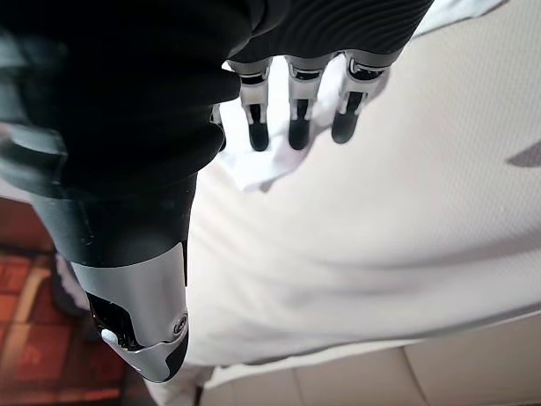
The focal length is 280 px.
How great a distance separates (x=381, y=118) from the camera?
0.266 meters

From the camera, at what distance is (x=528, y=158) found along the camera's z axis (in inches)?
8.33

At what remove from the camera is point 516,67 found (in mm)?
206

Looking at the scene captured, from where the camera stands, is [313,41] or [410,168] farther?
[410,168]

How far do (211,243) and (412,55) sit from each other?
355 millimetres

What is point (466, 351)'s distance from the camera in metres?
0.329

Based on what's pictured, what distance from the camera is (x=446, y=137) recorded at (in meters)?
0.237

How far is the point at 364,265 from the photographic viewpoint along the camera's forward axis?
1.010 ft

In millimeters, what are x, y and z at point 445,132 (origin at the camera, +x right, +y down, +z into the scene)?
(143, -57, 237)

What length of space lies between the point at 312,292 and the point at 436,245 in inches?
6.10

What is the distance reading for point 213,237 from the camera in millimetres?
449

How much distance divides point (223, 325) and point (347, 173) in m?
0.346

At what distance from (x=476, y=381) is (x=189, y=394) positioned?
0.751m

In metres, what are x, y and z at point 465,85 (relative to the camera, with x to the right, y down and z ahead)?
(0.151, -0.090, 0.226)

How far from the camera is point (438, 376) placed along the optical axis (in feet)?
1.148

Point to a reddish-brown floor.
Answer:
(24, 337)

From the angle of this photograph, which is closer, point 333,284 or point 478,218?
point 478,218

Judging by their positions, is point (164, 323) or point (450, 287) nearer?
point (164, 323)
